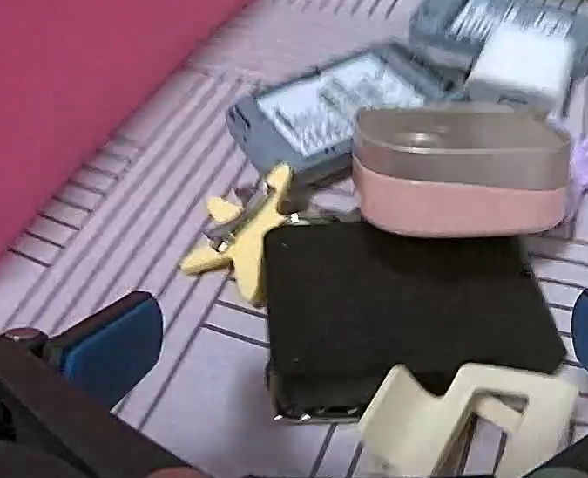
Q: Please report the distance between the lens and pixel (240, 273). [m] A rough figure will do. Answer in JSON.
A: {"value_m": 0.22}
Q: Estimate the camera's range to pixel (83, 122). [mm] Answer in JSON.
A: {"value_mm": 267}
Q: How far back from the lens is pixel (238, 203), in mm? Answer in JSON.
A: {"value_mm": 254}
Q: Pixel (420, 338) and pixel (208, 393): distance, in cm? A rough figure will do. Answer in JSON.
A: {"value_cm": 7}
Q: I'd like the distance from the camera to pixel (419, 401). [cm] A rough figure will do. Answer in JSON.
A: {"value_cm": 16}
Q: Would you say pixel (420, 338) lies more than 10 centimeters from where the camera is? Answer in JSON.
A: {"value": true}
